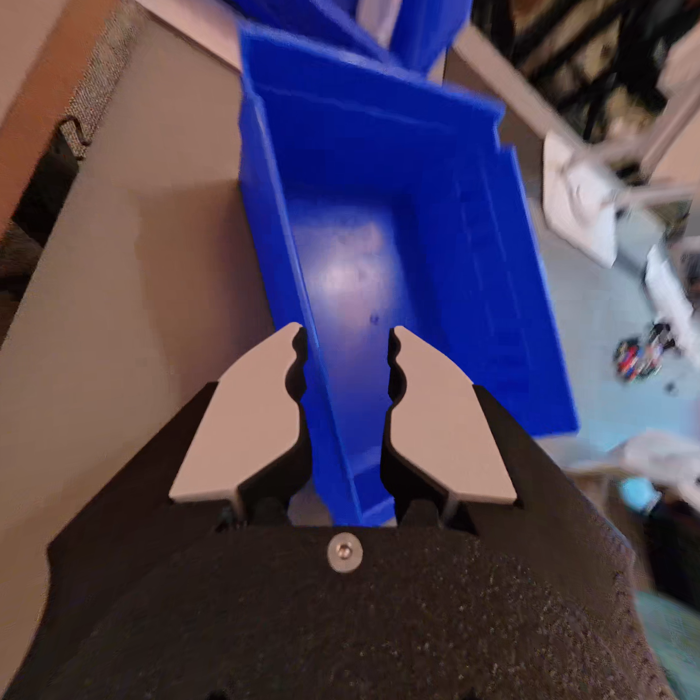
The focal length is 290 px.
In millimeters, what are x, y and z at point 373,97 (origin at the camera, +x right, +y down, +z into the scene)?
(15, -165, 192)

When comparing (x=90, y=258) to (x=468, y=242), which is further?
(x=468, y=242)

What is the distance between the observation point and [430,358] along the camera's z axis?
104mm

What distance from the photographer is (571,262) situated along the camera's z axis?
1.555 ft

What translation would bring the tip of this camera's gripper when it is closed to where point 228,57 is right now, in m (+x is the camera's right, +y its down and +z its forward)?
(-0.097, -0.225, 0.093)

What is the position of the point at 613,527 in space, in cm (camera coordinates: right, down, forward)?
(39.6, 26.6, 44.2)

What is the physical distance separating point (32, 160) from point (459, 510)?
23.7 centimetres

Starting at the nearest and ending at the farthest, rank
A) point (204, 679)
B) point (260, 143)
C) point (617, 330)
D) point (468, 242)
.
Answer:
point (204, 679) < point (260, 143) < point (468, 242) < point (617, 330)

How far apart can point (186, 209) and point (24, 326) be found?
0.395 ft

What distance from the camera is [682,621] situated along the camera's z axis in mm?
367

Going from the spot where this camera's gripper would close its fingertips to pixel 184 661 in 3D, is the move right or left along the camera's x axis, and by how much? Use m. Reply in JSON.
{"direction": "left", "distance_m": 0.020}

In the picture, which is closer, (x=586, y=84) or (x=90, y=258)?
(x=90, y=258)

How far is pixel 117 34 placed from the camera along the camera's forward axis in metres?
0.20

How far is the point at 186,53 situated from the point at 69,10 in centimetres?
10.3

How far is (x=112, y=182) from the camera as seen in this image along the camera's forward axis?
19.4cm

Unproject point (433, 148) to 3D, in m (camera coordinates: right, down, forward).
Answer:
(0.072, -0.173, 0.253)

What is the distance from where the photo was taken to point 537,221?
1.441ft

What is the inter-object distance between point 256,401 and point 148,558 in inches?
1.60

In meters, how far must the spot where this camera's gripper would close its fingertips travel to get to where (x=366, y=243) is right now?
0.17

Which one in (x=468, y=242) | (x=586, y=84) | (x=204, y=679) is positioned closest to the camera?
(x=204, y=679)

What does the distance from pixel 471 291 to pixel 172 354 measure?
0.26 metres

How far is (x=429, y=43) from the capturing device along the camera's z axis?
259mm

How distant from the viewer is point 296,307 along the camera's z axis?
156 millimetres

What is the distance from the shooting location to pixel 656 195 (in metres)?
0.48

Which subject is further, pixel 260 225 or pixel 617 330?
pixel 617 330

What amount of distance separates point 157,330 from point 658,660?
0.56 meters

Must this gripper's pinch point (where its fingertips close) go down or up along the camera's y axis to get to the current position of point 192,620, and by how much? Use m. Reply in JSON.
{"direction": "down", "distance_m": 0.048}
